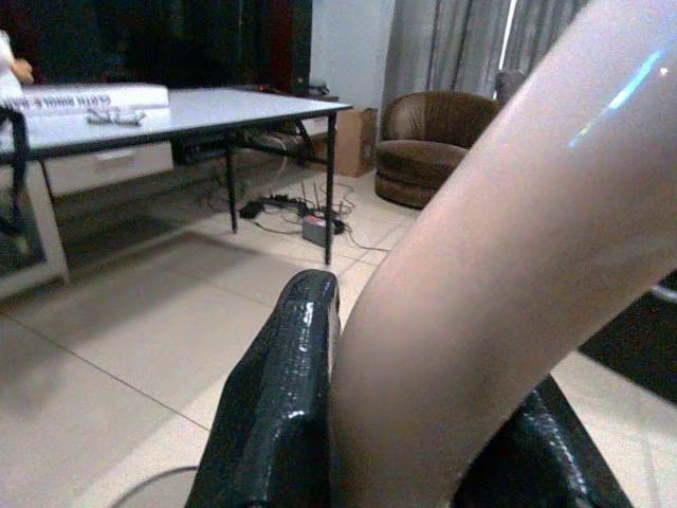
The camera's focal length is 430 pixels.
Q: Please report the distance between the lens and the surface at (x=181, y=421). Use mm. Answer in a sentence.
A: The camera is 971 mm from the surface at (x=181, y=421).
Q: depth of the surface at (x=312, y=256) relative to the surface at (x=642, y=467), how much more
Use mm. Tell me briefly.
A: Around 760 mm deeper.
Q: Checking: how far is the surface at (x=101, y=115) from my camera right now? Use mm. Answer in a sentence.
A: I'd say 968 mm.
